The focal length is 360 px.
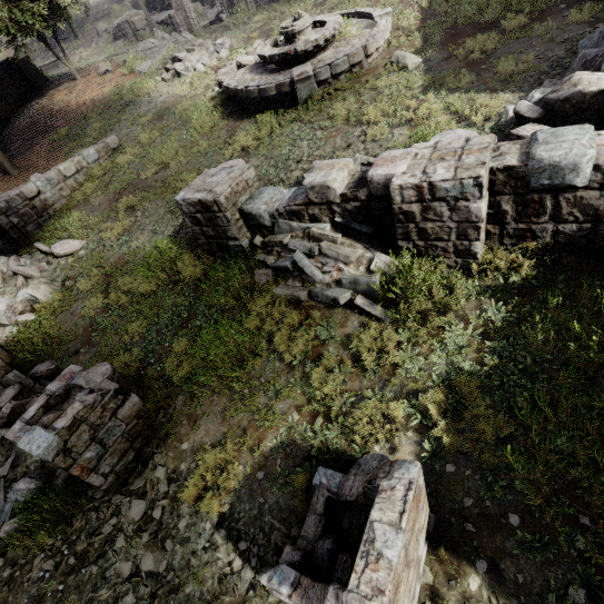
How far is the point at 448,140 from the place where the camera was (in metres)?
5.74

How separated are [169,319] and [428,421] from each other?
5.65 metres

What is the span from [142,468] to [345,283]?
14.8ft

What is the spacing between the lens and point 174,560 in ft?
15.0

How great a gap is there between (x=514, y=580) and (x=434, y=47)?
12728 millimetres

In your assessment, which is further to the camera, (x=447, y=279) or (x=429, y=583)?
(x=447, y=279)

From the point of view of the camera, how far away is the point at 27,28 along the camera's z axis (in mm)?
22370

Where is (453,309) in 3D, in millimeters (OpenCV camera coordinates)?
(2282, 129, 5298)

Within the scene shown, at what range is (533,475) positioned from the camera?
12.0ft

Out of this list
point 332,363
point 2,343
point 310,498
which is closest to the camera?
point 310,498

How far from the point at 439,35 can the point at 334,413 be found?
11931mm

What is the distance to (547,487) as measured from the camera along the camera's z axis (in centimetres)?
347

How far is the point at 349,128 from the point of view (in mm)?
9830

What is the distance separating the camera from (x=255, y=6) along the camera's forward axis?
22790mm

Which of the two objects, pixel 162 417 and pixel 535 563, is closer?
pixel 535 563

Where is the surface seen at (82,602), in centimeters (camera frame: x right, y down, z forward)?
(-283, 389, 445)

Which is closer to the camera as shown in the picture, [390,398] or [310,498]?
[310,498]

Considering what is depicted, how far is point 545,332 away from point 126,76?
26.5 m

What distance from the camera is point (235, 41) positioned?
60.4ft

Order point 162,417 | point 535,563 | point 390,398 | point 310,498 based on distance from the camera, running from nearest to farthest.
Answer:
point 535,563 → point 310,498 → point 390,398 → point 162,417

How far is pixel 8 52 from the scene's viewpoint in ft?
211

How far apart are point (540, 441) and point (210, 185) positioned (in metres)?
7.10

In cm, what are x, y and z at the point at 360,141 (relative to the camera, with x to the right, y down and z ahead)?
(151, -404, 926)
